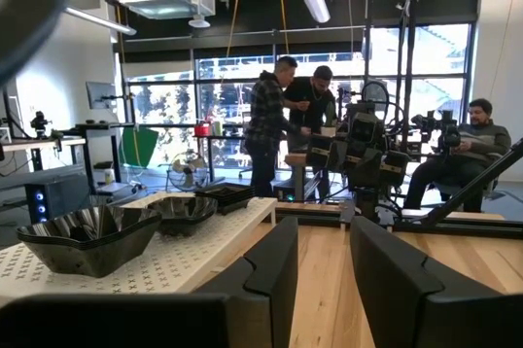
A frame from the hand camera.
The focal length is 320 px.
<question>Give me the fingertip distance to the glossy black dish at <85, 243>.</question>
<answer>That's about 21.5 cm.</answer>
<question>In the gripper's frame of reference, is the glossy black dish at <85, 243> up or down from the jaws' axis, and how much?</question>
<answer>Move 7.2 cm down.</answer>
